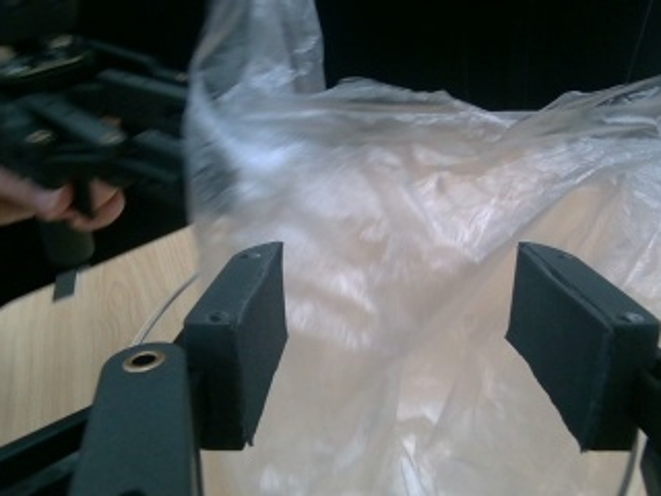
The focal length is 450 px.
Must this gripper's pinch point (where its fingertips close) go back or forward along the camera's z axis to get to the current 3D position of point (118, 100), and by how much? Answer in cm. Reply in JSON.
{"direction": "forward", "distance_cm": 10.1}

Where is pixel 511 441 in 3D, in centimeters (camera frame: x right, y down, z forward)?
(10.9, 11.6, 26.2)

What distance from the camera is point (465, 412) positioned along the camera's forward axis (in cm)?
28.2

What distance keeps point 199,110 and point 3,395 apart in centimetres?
33.4

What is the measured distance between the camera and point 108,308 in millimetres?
445

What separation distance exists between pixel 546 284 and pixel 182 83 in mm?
193

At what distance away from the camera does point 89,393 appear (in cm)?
36.9

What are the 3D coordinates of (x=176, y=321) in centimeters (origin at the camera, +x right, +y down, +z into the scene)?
(-13.6, 6.5, 40.9)

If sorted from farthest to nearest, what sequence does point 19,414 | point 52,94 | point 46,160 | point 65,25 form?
point 19,414
point 65,25
point 52,94
point 46,160

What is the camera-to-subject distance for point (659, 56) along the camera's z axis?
3.601ft

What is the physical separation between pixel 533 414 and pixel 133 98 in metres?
0.28

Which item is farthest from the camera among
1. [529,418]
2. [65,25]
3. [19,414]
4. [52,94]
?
[19,414]

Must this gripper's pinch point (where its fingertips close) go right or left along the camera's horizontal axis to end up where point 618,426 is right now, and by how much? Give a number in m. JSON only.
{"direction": "right", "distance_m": 0.030}

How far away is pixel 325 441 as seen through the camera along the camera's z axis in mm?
291

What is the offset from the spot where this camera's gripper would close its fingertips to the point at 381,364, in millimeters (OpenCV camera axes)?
(20, 79, 214)

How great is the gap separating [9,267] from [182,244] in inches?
40.04

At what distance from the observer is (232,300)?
7.6 centimetres

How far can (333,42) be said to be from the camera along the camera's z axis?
113.7 centimetres

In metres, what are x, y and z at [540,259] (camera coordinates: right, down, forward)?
(0.043, 0.002, 0.089)

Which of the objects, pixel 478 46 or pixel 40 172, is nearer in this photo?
pixel 40 172

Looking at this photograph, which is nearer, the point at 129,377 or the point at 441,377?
the point at 129,377

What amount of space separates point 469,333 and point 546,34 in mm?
1228

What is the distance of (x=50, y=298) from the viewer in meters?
0.48

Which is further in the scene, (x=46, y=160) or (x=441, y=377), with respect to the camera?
(x=441, y=377)

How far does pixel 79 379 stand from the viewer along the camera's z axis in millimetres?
383

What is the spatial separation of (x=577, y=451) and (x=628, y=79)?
125.3 centimetres

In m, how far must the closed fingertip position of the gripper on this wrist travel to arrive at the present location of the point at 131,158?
0.12
